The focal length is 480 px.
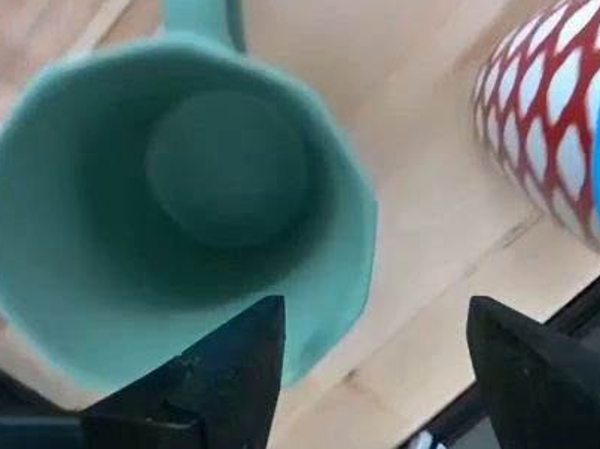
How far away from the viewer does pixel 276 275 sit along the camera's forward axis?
0.175 meters

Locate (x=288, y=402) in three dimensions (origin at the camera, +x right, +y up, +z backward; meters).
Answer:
(-0.005, -0.089, -0.239)

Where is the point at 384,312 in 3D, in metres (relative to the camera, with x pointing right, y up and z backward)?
(0.040, -0.042, -0.225)

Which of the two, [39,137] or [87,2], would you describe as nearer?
[39,137]

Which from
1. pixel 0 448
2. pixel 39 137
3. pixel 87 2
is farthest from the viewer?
pixel 87 2

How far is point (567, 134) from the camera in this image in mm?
105

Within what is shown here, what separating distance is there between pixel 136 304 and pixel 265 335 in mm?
76

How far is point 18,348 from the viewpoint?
22.9 cm

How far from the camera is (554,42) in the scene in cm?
11.9

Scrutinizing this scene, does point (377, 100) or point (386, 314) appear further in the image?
point (386, 314)

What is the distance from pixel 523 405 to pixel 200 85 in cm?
15.0

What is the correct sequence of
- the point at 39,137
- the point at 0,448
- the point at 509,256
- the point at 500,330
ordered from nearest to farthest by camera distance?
the point at 0,448 < the point at 500,330 < the point at 39,137 < the point at 509,256

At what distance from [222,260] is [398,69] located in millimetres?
105

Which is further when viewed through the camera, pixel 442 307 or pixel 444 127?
pixel 442 307

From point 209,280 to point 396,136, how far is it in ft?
0.313

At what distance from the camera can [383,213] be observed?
21.0cm

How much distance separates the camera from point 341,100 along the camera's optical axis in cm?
19.5

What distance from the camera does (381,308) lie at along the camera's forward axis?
0.735 feet

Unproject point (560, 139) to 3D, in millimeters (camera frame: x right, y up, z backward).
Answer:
(61, 20, -108)

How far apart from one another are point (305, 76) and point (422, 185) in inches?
2.63

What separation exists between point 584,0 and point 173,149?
0.490ft

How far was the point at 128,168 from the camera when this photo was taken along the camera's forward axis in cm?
17.9

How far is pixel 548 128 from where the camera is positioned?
11.4cm
